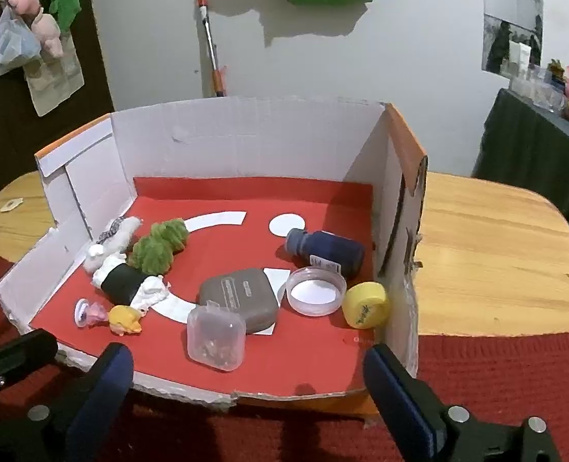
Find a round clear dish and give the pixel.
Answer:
(315, 290)

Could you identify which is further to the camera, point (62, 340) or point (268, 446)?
point (62, 340)

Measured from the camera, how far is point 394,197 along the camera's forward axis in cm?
21.8

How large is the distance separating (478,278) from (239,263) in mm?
207

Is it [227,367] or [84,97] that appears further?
[84,97]

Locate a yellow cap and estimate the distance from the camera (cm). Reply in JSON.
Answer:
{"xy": [366, 305], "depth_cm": 17.9}

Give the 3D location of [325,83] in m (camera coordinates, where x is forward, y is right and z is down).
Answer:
(1.206, 0.184, -0.612)

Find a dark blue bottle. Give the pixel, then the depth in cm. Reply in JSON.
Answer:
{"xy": [325, 246], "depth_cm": 22.4}

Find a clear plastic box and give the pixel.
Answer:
(215, 338)

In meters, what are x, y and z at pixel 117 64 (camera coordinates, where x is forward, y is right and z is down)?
(1.295, -0.818, -0.888)

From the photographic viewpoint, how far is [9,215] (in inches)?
14.13

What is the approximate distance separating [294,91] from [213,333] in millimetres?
1277

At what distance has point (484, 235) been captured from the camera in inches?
11.19

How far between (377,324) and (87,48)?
5.563ft

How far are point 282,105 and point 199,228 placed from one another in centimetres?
13.6

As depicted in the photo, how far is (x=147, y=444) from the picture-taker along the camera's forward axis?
131 mm

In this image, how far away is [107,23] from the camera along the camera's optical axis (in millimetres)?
1148

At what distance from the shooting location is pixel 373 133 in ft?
0.838

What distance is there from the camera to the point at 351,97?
121.8 centimetres

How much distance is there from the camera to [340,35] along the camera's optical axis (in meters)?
1.065

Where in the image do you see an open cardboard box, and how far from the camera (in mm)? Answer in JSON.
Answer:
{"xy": [248, 139], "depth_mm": 286}

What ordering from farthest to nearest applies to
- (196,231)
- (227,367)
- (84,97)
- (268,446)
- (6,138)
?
(84,97) > (6,138) > (196,231) > (227,367) > (268,446)

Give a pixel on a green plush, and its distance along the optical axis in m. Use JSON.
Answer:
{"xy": [159, 246], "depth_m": 0.232}
